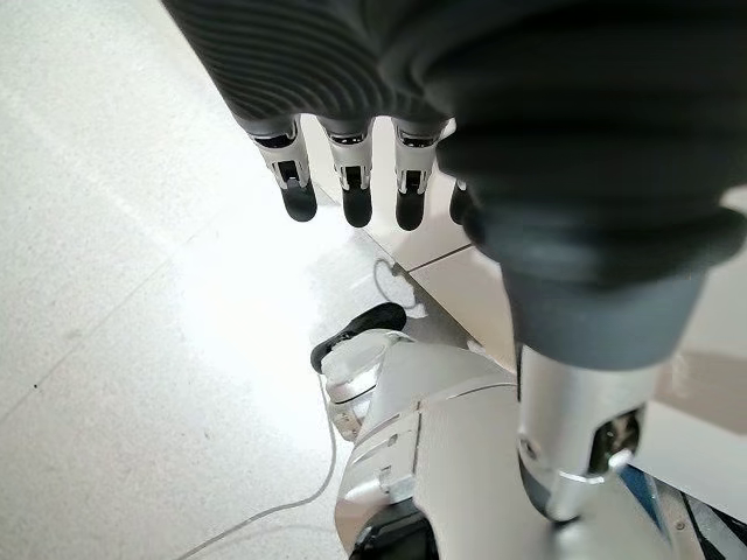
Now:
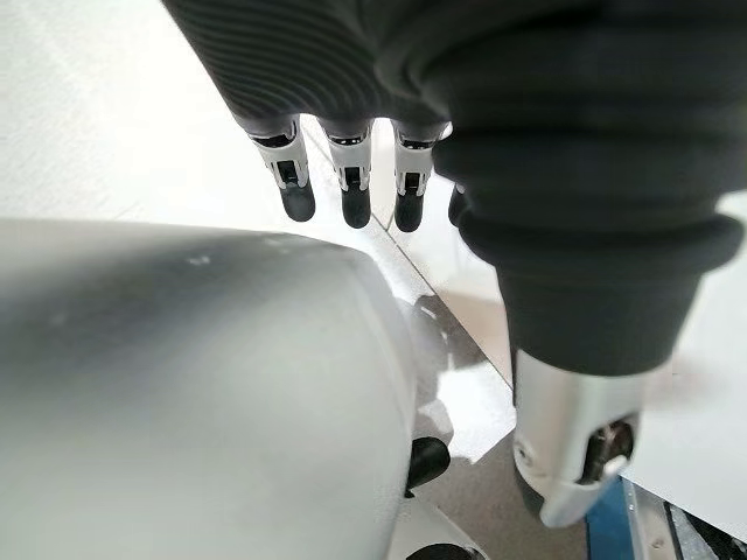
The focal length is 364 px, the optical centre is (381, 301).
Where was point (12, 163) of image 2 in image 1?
[18, 249]
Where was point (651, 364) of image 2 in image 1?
on the gripper
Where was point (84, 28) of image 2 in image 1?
[63, 95]
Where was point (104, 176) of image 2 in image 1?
[118, 250]
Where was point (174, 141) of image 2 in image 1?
[182, 205]
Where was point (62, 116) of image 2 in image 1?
[60, 193]
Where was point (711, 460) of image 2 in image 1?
[723, 467]
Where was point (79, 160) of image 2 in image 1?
[89, 236]
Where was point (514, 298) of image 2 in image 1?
on the gripper
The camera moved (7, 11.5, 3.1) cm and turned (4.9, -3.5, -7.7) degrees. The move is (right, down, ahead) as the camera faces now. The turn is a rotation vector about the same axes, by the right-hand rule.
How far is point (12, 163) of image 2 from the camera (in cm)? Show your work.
Same point in image 1: (18, 249)
Lens distortion: small
With the camera's turn undone = (18, 249) rotated by (-4.9, 3.5, 7.7) degrees = (71, 239)
Disparity in y = 239 - 163 = 76 px
Pixels from centre = 239 - 301 = -62 px
Depth = (focal length * move down - pixels from centre * move ahead) / disparity = (364 * 11.5 - (-62) * 3.1) / 76 = (4186 - (-192.2)) / 76 = 4378.2 / 76 = 57.6 cm
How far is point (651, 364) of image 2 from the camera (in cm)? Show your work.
Same point in image 1: it moves with the camera, so can't triangulate
Estimated depth: about 6.6 cm
